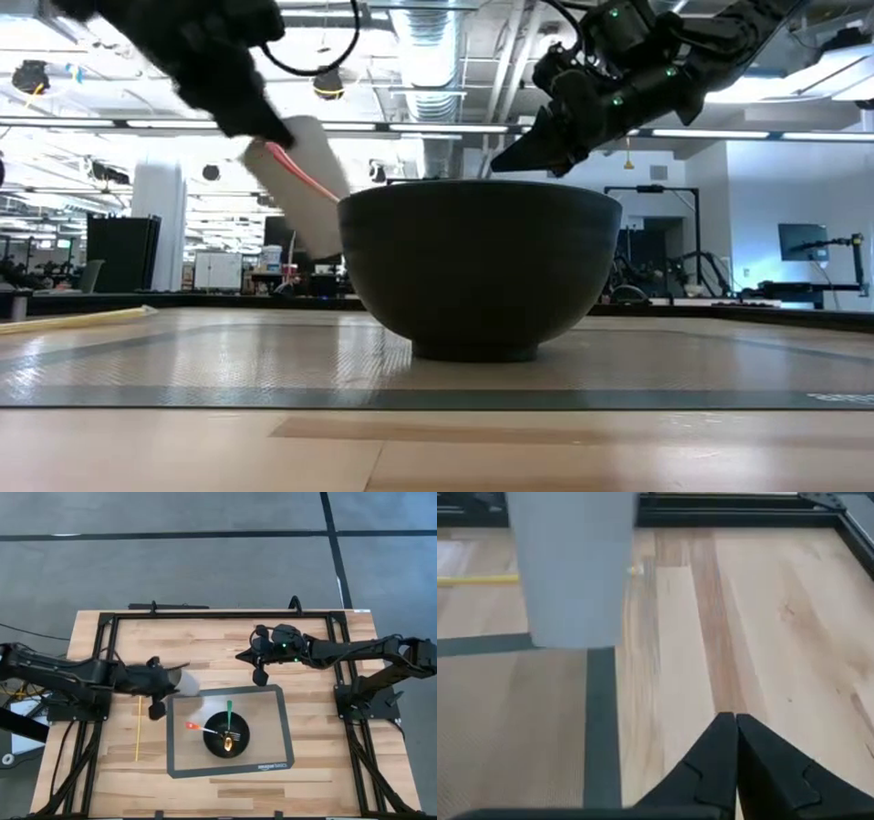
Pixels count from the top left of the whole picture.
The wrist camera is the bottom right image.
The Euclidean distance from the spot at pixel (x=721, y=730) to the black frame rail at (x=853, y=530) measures 52 cm.
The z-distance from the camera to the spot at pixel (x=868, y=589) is 43 cm.
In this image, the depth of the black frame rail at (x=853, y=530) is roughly 50 cm.
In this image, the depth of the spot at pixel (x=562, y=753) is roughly 29 cm.
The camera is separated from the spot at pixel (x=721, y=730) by 9 cm.
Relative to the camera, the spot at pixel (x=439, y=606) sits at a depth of 42 cm.
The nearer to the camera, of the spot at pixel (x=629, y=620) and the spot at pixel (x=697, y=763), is the spot at pixel (x=697, y=763).
